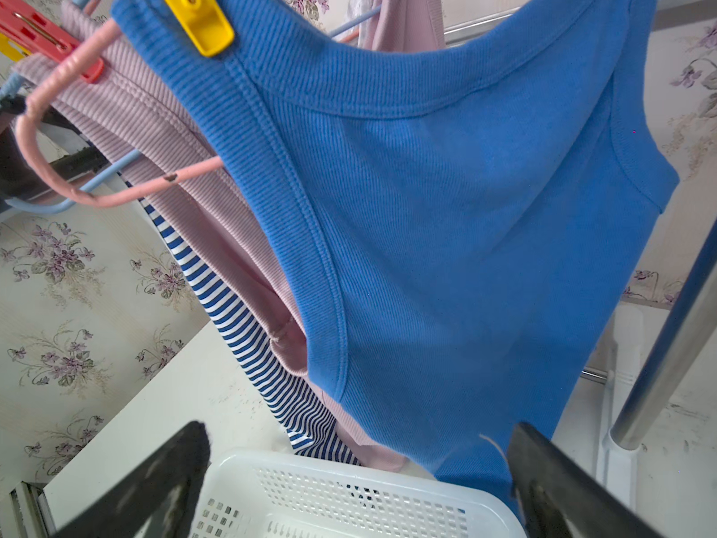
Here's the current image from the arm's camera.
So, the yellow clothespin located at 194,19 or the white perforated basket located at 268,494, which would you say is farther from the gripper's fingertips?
the white perforated basket
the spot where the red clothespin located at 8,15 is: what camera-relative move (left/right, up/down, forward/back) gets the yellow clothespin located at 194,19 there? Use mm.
91 mm to the left, 24 mm up, 29 mm forward
